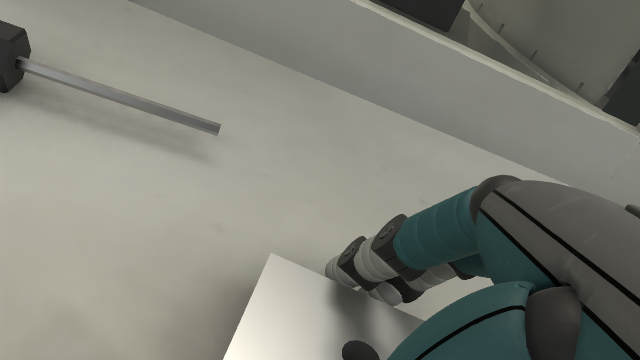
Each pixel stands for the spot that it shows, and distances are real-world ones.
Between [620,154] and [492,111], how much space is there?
0.109 metres

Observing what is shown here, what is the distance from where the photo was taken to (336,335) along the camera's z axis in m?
0.160

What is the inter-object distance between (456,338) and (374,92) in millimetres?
426

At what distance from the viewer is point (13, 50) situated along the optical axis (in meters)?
0.209

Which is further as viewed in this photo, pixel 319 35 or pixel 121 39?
pixel 319 35

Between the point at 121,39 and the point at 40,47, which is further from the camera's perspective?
the point at 121,39

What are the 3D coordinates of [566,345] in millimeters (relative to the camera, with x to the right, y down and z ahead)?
(31, 21, 70)

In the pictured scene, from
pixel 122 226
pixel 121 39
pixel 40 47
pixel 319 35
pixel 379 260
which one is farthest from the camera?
pixel 319 35

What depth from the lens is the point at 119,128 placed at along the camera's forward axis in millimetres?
226

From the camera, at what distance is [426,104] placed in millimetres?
484

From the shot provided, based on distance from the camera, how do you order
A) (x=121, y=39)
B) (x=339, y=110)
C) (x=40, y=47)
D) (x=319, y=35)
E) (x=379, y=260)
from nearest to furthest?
1. (x=379, y=260)
2. (x=40, y=47)
3. (x=121, y=39)
4. (x=339, y=110)
5. (x=319, y=35)

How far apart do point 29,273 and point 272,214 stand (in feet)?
0.290

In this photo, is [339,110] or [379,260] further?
[339,110]

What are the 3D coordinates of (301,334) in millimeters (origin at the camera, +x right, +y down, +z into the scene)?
(-5, 43, 156)

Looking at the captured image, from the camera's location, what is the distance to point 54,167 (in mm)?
195

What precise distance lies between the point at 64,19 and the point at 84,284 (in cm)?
17.1

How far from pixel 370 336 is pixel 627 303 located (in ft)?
0.349

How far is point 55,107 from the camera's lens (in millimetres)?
222

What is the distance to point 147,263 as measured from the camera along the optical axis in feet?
0.580

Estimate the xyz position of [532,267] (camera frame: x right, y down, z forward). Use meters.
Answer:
(0.032, 0.013, 0.085)

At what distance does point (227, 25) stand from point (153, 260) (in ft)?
1.162

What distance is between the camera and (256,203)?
221mm

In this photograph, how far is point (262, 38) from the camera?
0.491 meters
